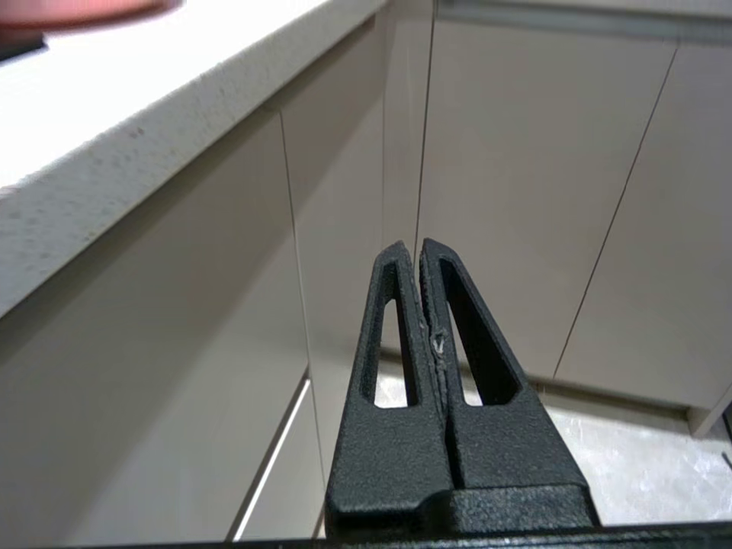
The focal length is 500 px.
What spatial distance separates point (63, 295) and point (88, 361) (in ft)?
0.13

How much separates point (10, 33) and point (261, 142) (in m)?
0.16

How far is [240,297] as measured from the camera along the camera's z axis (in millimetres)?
405

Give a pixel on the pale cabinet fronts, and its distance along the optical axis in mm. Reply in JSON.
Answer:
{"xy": [519, 190], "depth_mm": 801}

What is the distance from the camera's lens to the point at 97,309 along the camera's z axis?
0.26 m

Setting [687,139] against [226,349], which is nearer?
[226,349]

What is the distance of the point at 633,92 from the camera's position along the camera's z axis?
2.181 ft

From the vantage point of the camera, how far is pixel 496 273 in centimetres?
91.6

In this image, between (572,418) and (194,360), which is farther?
(572,418)

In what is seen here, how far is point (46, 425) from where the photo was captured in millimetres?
236

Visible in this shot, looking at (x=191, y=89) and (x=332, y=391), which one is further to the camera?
(x=332, y=391)

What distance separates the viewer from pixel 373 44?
61.9 centimetres

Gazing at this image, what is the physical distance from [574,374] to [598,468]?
0.20m

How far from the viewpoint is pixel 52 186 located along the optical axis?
19.4cm

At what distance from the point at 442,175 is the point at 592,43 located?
0.29 meters

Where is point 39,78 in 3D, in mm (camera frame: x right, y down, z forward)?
(-162, -97, 249)

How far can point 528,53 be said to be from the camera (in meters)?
0.67

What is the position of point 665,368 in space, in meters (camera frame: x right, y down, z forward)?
(0.589, 0.186, 0.945)
